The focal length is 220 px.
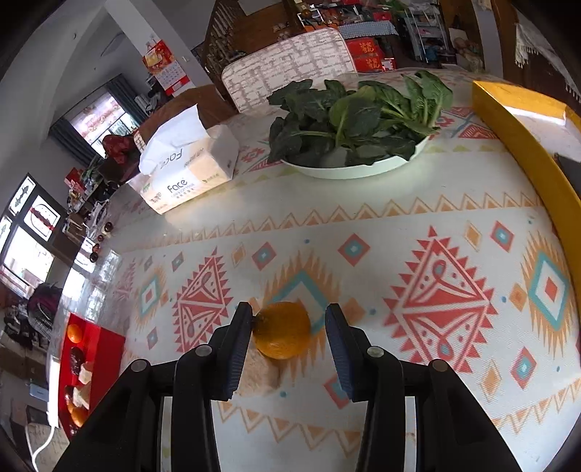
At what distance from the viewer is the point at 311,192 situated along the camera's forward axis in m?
0.195

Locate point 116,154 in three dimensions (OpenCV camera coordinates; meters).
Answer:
(-2.645, -1.498, 2.458)

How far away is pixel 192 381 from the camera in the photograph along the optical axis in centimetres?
5.8

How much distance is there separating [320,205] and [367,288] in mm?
83

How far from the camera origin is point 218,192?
0.875ft

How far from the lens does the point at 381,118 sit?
0.454 ft

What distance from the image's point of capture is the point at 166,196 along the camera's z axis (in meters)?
0.274

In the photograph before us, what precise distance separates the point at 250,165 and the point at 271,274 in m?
0.167

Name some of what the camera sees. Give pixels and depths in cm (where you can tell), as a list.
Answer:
- patterned tablecloth (418, 232): 13.2 cm
- yellow box (523, 145)
- tissue box (189, 174): 24.8 cm
- pale chunk (260, 376): 12.2 cm

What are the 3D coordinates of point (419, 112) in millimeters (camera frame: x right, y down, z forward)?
(116, -120, 141)

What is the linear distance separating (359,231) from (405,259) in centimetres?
3.9

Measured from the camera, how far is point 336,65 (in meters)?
0.486

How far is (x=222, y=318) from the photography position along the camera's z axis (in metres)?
0.162

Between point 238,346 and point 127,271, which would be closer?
point 238,346

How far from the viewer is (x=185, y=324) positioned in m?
0.175

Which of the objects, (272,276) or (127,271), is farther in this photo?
(127,271)

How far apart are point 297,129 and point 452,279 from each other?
172mm

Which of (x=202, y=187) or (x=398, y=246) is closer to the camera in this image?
(x=398, y=246)
